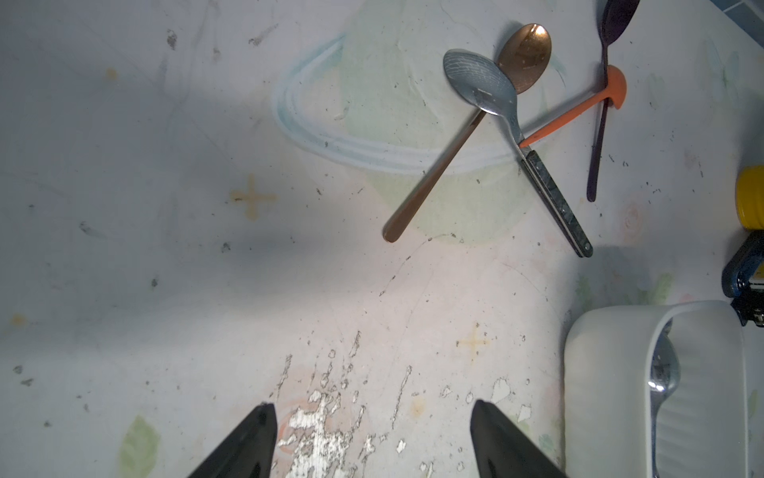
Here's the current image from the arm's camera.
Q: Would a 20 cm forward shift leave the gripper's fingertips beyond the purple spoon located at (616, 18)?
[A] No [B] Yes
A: [A] No
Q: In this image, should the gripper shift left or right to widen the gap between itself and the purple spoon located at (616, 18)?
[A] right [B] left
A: [B] left
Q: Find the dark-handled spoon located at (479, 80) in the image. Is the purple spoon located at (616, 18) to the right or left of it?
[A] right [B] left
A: [A] right
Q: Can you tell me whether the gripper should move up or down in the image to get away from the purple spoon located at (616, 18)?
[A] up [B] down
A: [B] down
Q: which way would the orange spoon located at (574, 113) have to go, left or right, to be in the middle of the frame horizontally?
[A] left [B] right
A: [A] left
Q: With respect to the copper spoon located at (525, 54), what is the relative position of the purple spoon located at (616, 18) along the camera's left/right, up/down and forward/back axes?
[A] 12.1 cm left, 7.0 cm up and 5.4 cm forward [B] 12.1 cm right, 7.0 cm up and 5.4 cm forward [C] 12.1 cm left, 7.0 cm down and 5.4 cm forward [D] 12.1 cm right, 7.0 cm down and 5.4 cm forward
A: [B] 12.1 cm right, 7.0 cm up and 5.4 cm forward
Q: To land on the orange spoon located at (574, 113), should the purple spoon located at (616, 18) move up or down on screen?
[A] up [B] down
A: [B] down
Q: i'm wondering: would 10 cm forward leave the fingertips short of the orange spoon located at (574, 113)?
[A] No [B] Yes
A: [B] Yes
